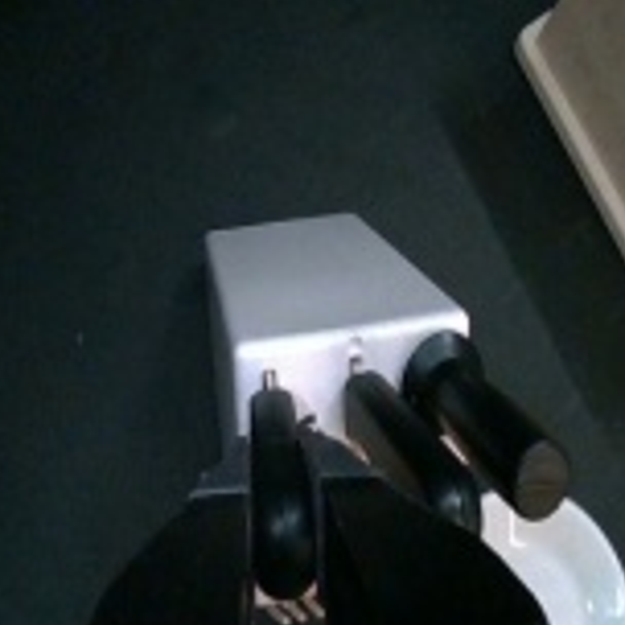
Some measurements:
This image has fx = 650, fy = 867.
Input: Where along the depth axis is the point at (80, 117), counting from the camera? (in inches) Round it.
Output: Depth: 13 in.
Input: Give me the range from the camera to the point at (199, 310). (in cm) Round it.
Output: It's about 31 cm away.
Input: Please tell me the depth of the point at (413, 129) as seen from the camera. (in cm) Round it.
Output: That's 34 cm.
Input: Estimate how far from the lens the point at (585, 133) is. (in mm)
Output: The point at (585, 133) sits about 343 mm away.
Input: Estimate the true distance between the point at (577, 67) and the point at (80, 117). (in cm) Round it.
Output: Estimated: 25 cm.
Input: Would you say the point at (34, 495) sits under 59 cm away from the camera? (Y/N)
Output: Y
